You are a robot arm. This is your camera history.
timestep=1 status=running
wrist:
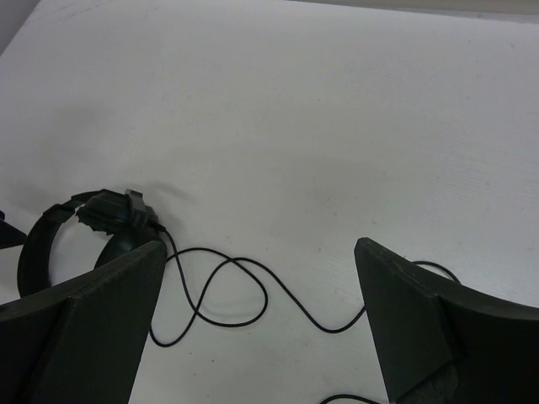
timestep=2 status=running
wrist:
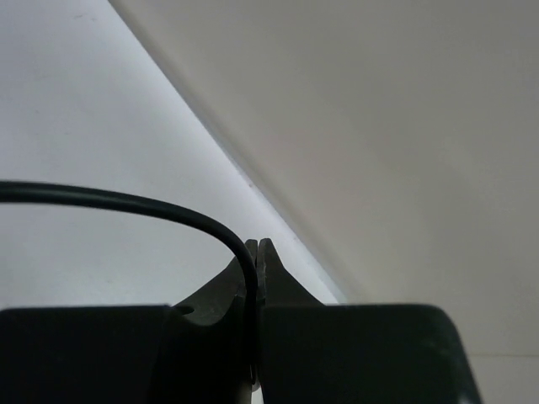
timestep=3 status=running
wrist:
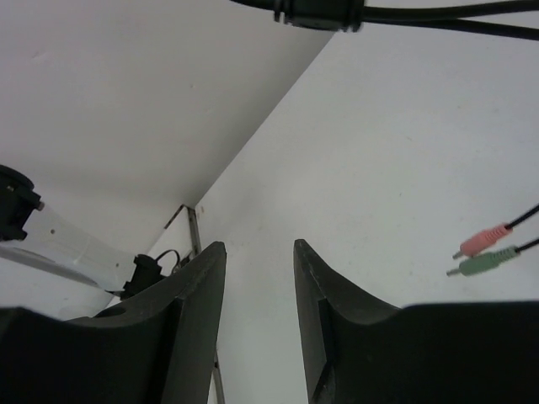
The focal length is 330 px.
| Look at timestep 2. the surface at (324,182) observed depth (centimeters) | 53.4 |
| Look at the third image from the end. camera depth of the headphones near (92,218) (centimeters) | 37.2 |
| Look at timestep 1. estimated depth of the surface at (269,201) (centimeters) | 39.7 |
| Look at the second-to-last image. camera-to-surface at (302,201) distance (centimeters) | 58.9 |
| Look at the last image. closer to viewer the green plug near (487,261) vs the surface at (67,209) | green plug near (487,261) |
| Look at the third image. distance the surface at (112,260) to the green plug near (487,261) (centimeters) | 52.9 |
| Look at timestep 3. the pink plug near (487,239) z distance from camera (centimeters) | 29.0 |
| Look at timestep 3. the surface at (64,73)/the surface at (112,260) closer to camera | surface at (112,260) |
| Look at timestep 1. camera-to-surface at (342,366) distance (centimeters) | 31.9 |
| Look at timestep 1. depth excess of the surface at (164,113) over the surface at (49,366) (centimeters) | 41.5 |
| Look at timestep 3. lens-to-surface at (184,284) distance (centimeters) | 9.4 |
